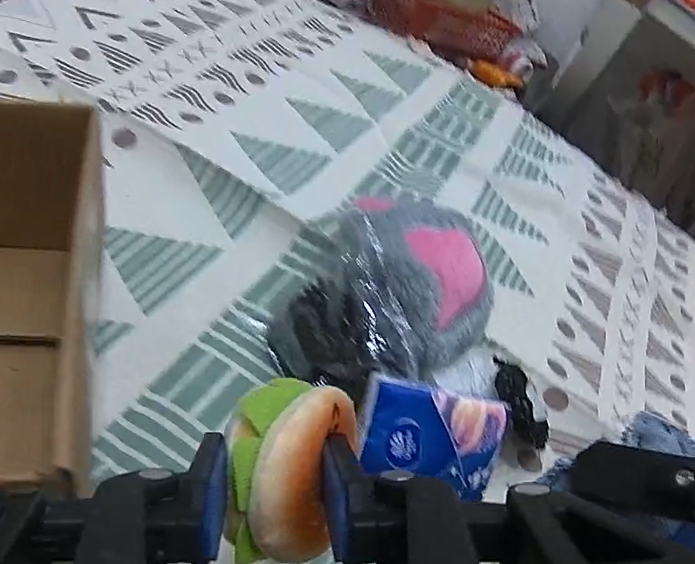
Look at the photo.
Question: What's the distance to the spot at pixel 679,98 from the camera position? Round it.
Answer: about 0.87m

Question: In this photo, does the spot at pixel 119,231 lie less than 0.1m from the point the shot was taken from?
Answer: no

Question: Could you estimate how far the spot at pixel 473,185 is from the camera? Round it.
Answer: about 0.51m

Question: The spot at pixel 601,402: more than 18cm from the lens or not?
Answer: yes

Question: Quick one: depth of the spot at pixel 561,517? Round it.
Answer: about 0.09m

